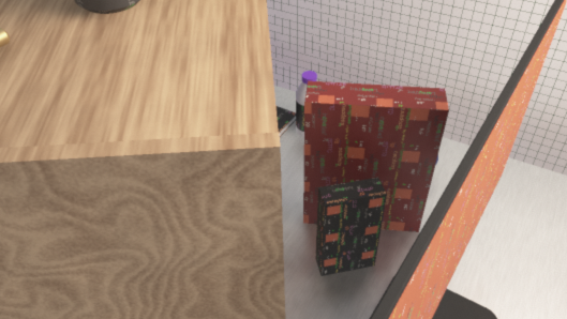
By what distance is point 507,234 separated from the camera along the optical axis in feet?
3.031

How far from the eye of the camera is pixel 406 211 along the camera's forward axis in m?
0.897

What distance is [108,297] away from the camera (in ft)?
1.350

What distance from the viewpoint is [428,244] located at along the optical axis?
1.120ft

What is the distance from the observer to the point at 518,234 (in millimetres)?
923

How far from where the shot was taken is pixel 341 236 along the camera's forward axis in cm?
80.6

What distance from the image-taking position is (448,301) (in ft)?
2.691

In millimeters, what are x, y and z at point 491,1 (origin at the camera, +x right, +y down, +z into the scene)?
(405, -307, 1018)

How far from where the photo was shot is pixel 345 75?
130.5 cm

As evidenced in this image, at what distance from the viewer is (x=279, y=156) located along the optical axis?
320 millimetres
